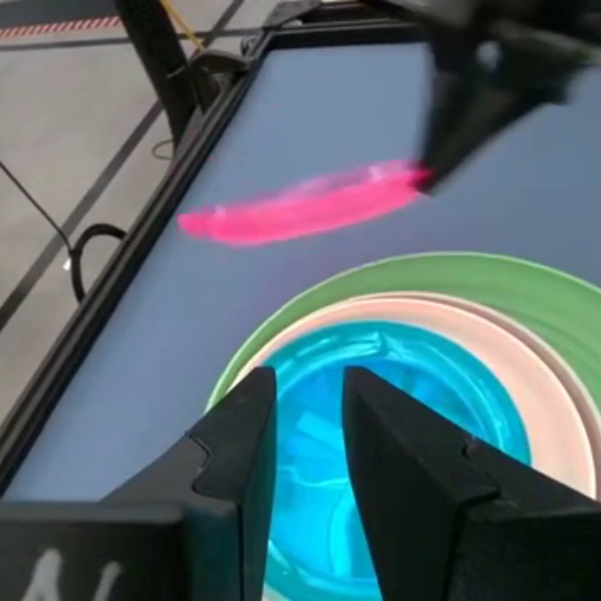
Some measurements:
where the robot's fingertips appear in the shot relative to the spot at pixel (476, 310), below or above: below
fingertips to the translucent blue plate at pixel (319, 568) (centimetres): 18
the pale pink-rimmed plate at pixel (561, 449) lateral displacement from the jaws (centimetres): right 13
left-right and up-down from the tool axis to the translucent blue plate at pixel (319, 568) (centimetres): right 2, down 15
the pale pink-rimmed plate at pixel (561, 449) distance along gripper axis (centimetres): 12
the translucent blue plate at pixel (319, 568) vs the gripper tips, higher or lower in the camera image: lower
